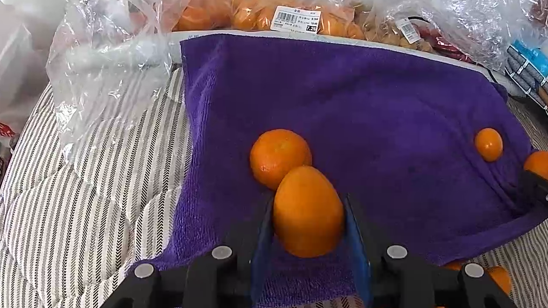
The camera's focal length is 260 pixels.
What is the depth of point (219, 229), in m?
0.117
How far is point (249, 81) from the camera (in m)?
0.209
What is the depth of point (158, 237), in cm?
13.7
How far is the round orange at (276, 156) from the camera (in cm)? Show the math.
Physical span ≈ 3.9 cm
Edges: (252, 173), (303, 138)
Apparent span = √((303 - 252)² + (173 - 138)²) = 62 px
Distance = focal length × physical span / apparent span = 260 × 3.9 / 62 = 16.4 cm
